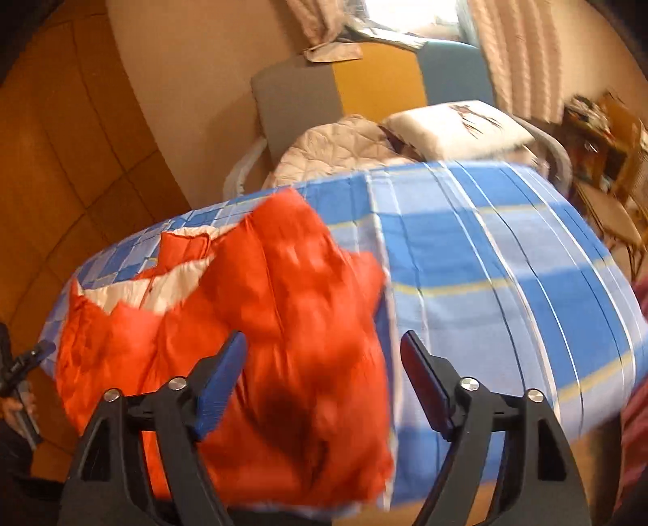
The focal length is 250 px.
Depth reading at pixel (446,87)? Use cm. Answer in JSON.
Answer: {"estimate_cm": 78}
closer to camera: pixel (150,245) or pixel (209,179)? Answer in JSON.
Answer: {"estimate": "pixel (150,245)"}
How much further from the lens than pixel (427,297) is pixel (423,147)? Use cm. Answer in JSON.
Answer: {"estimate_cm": 38}
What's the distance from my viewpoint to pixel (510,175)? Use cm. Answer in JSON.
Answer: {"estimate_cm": 41}
